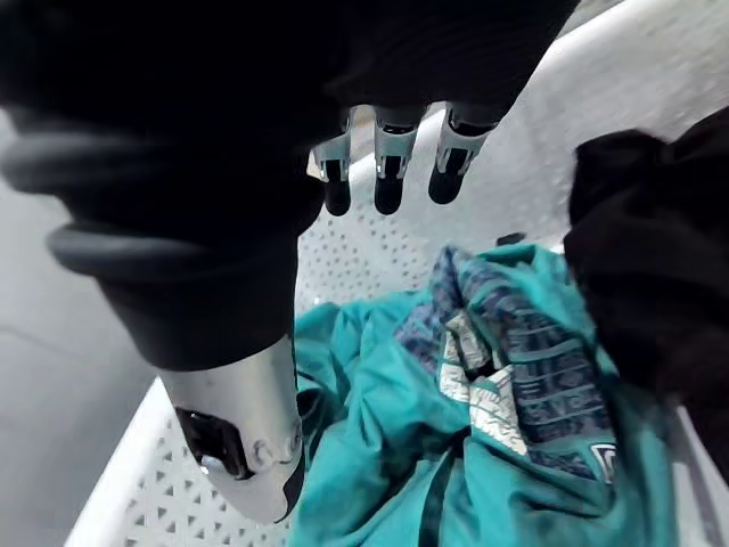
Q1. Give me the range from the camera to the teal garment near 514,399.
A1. Around 16.4 cm

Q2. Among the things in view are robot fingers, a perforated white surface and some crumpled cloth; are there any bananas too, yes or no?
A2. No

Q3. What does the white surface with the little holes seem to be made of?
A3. Probably white plastic

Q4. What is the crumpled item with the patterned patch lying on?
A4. It is lying on a white surface with many small holes in it.

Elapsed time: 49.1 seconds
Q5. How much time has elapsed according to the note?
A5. The note says 49.1 seconds have elapsed.

